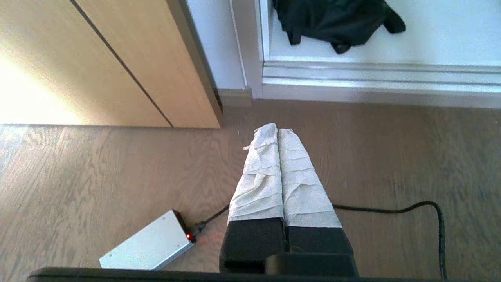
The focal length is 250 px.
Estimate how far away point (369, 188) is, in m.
0.67
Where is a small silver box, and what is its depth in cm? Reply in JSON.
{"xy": [159, 243], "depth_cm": 60.4}
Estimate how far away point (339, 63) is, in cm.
76.0
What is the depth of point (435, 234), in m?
0.61
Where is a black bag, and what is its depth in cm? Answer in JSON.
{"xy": [339, 22], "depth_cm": 72.4}
